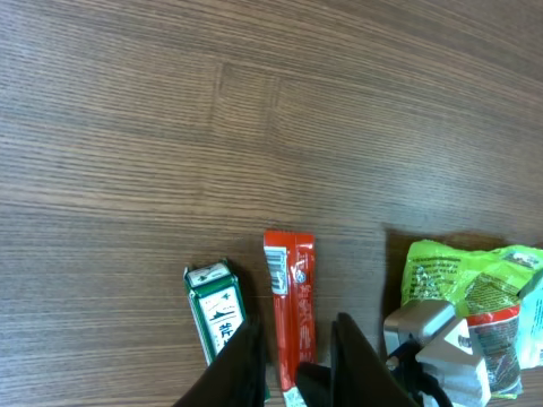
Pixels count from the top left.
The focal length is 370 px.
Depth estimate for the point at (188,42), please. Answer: Estimated at 216 mm.
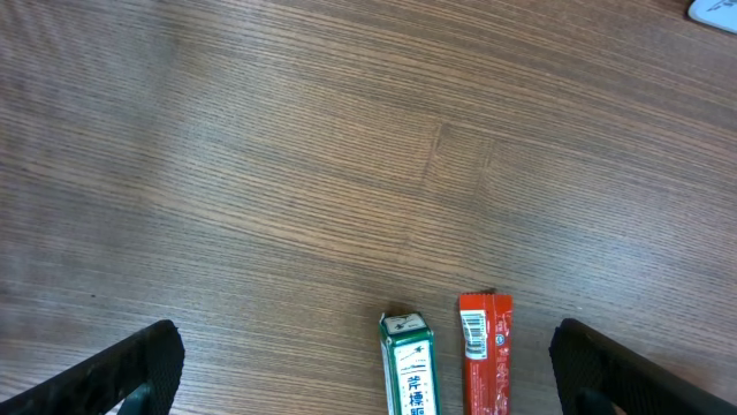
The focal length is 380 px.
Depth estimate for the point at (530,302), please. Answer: Estimated at 258 mm.
